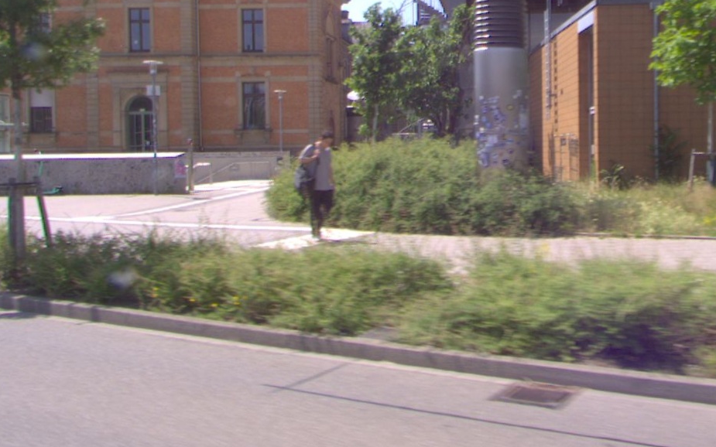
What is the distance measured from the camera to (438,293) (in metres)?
7.39

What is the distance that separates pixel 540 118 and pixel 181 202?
13.5 m

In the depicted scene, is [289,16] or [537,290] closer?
[537,290]

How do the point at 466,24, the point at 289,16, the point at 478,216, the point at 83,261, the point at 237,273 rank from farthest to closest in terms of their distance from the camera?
1. the point at 289,16
2. the point at 466,24
3. the point at 478,216
4. the point at 83,261
5. the point at 237,273

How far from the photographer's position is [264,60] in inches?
1770

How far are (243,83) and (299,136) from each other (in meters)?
4.44

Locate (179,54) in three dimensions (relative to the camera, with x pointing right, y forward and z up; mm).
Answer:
(-9846, 45152, 9276)

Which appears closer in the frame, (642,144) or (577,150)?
(642,144)

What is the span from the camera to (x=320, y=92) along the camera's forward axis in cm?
4446

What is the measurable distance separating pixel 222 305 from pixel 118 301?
4.60 ft

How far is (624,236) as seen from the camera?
36.3 ft

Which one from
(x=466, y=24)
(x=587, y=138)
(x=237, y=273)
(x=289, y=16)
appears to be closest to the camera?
(x=237, y=273)

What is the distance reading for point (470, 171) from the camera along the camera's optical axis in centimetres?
1330

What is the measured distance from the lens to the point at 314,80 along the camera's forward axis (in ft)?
146

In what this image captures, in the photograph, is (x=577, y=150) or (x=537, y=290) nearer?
(x=537, y=290)

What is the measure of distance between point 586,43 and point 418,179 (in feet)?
34.1

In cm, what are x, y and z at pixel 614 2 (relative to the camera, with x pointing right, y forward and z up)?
(657, 1854, 548)

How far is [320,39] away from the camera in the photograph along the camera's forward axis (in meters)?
44.3

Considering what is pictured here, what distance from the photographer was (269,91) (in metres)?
45.1

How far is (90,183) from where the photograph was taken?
27.6 metres

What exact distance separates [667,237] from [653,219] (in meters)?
0.55

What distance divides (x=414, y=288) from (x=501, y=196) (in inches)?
197

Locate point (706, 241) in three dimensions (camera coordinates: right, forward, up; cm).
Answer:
(499, 1029, -29)
